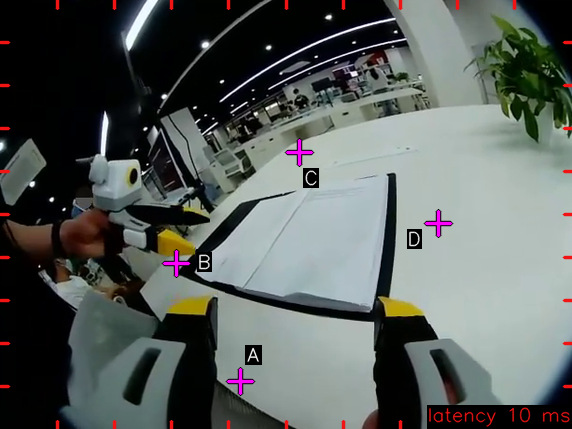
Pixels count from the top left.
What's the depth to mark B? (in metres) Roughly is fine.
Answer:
0.51 m
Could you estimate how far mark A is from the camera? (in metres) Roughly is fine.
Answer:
0.16 m
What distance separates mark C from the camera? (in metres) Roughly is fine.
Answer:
0.93 m
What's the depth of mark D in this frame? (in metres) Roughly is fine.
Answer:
0.22 m
